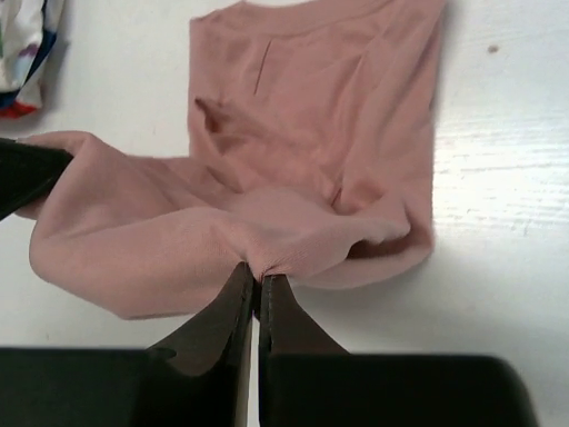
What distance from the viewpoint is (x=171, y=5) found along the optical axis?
44.3cm

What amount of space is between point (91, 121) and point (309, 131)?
0.888 feet

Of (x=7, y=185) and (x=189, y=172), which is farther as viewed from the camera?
(x=189, y=172)

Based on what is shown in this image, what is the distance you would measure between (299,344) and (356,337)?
0.266 m

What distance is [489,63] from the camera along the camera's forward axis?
1.002 ft

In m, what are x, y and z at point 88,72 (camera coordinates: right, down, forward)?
(-0.222, -0.159, 0.493)

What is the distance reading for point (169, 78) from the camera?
43.7 centimetres

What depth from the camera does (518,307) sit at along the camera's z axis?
0.935 ft

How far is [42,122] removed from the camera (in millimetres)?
525

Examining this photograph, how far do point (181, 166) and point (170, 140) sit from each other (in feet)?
0.199

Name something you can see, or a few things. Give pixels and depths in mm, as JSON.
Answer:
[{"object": "dusty-pink cloth t-shirt", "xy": [313, 120], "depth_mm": 355}]

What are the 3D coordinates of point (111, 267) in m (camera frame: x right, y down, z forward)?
(-0.073, 0.023, 0.181)

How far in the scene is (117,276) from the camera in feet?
0.590

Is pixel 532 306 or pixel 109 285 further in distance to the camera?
pixel 532 306

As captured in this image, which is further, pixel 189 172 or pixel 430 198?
pixel 189 172

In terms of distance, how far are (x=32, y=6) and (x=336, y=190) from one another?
1.312ft

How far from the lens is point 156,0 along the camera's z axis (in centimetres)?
45.3

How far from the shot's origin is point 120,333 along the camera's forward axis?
44.0cm
